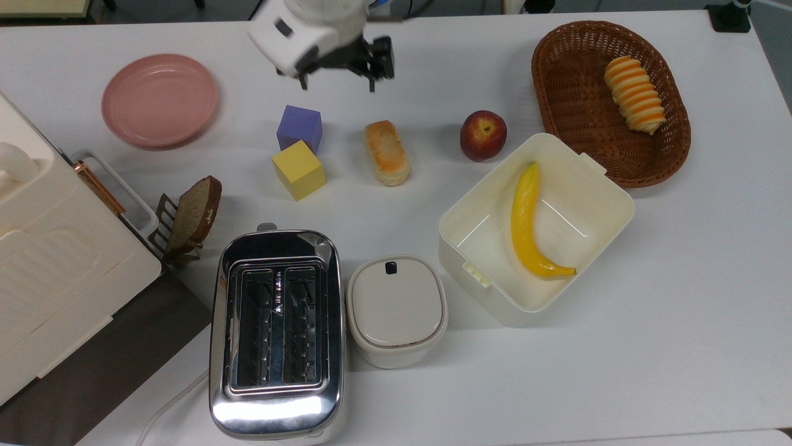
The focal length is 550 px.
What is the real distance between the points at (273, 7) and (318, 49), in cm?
5.9
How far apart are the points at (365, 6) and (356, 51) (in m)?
0.07
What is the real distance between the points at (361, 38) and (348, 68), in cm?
5.9
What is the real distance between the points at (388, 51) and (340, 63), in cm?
6.7
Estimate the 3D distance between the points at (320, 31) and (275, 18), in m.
0.05
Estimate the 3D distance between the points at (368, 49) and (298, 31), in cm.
13.3
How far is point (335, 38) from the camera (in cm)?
57.2
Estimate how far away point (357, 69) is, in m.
0.69
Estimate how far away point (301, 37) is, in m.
0.55
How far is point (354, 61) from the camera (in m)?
0.68
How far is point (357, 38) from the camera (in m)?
0.62
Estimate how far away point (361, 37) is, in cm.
63.8
